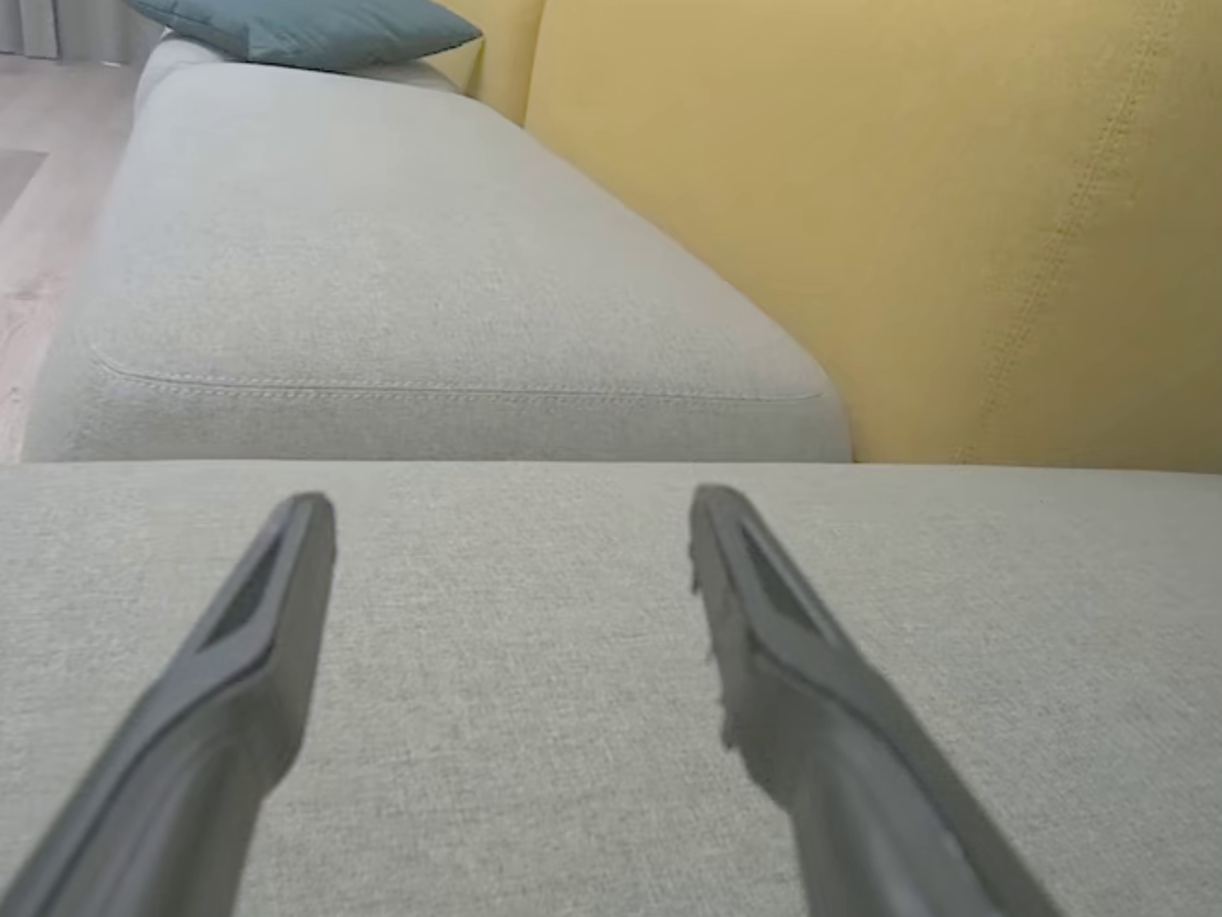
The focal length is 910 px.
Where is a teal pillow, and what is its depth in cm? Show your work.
Location: (321, 17)
Edges: (145, 16), (456, 16)
Size in pixels = 456 - 145 = 311 px
Physical size ≈ 55.7 cm
Distance = focal length * physical size / size in pixels = 910 * 55.7 / 311 = 163.0 cm
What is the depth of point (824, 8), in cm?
79.2
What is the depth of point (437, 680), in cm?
26.6
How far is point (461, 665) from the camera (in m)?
0.274
